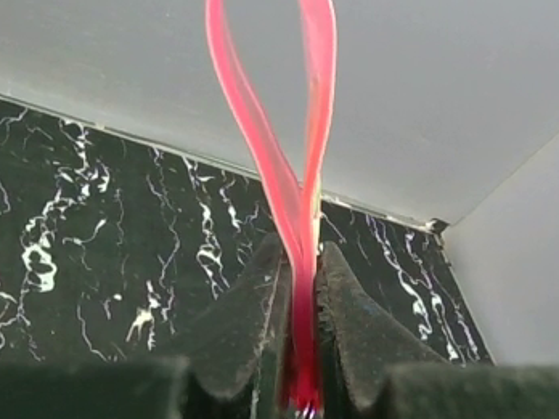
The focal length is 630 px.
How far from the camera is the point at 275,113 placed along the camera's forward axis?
0.703 meters

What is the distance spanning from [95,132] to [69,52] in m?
0.079

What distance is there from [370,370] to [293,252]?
0.149ft

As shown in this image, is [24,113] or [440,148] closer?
[24,113]

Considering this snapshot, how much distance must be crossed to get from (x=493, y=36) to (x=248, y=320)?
67.4 cm

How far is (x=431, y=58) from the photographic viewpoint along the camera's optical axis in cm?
69.5

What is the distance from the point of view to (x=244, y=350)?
84 millimetres

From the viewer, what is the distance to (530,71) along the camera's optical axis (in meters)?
0.733

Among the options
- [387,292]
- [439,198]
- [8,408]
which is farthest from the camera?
[439,198]

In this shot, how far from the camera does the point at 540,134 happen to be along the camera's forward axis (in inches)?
32.34

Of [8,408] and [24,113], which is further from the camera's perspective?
[24,113]

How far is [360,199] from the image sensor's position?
0.826 m

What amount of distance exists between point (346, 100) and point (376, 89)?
0.037 metres

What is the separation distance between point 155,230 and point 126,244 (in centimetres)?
3.8

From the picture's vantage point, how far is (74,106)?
620mm

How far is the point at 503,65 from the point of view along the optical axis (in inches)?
28.34

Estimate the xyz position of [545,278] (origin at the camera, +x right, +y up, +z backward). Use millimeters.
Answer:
(337, -87, -783)

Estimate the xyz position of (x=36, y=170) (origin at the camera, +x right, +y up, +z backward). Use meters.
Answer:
(-0.206, 0.033, -0.542)

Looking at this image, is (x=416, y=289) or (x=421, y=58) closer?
(x=421, y=58)

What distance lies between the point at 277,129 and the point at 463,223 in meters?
0.357

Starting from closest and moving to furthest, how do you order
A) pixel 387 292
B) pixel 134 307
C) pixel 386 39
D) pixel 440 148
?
pixel 134 307, pixel 386 39, pixel 387 292, pixel 440 148

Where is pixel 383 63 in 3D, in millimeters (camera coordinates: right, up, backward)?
(115, 162, -685)

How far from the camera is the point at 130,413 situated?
0.109 ft
